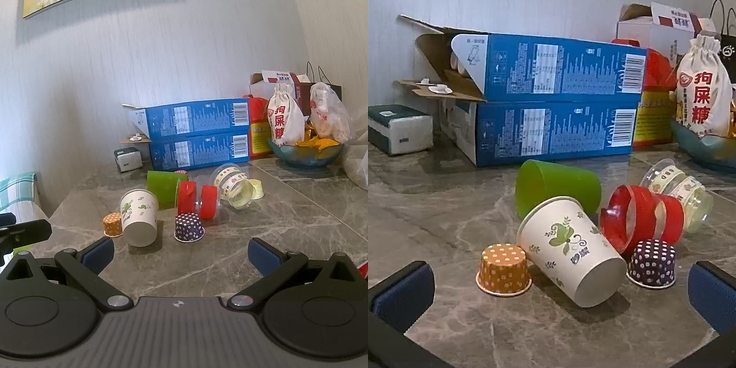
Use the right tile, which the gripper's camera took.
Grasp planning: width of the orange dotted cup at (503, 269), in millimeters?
Around 42 millimeters across.

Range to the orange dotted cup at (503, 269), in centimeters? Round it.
The orange dotted cup at (503, 269) sits about 31 centimeters away.

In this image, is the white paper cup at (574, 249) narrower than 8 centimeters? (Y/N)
Y

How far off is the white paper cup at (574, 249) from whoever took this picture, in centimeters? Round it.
30 centimeters or so.

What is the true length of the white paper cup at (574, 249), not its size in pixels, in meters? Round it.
0.10 meters, roughly.

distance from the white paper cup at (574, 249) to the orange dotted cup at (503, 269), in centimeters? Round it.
They're about 6 centimeters apart.

